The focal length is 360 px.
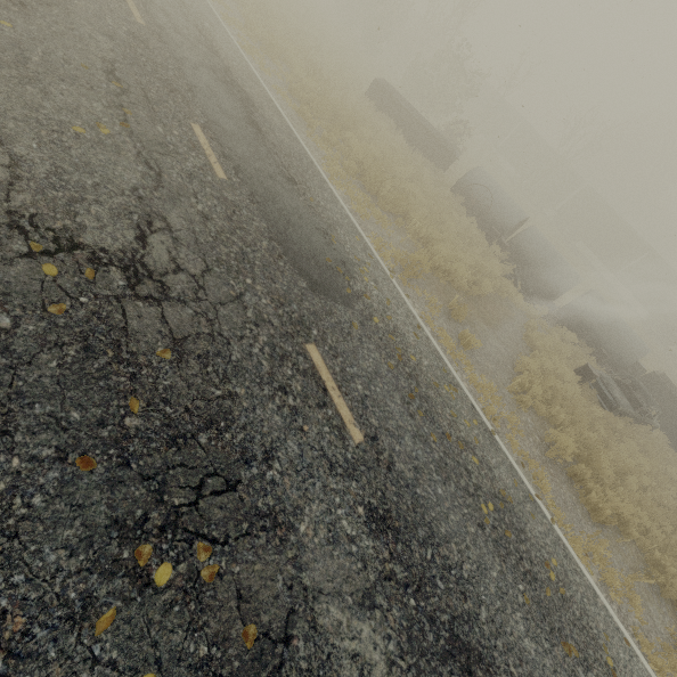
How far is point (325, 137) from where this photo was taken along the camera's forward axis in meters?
11.6

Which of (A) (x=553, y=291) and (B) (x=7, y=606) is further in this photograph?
(A) (x=553, y=291)

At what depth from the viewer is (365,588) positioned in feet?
12.0

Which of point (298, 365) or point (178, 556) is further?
point (298, 365)

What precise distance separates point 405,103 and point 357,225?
637 inches

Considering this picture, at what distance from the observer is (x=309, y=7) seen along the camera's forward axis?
26.5 m

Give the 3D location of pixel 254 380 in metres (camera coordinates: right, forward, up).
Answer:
(-0.98, 4.30, -0.49)

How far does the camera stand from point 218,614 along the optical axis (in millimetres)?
2867

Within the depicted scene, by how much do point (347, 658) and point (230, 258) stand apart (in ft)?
15.6

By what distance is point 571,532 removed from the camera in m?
6.78

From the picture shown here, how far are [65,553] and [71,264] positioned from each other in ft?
8.93

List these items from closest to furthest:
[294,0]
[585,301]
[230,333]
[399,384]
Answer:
[230,333], [399,384], [585,301], [294,0]

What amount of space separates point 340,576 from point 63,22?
9.45 m

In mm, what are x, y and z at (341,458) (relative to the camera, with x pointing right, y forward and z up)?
(36, 4386, -1439)

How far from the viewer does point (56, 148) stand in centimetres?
458

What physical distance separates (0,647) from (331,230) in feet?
23.7

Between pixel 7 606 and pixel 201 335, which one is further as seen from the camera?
pixel 201 335

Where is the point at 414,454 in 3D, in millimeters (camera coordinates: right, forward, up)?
(1084, 5218, -1651)

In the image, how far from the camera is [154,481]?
3133mm

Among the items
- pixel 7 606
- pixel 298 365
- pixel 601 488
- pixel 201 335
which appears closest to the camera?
pixel 7 606

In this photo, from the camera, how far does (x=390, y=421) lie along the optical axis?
209 inches

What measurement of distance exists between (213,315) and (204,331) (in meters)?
0.30
